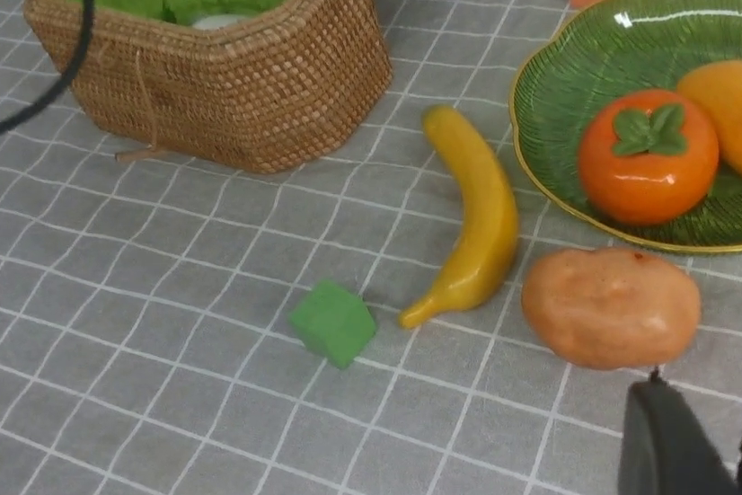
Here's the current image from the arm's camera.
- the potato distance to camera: 43 cm
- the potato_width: 7 cm
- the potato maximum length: 9 cm
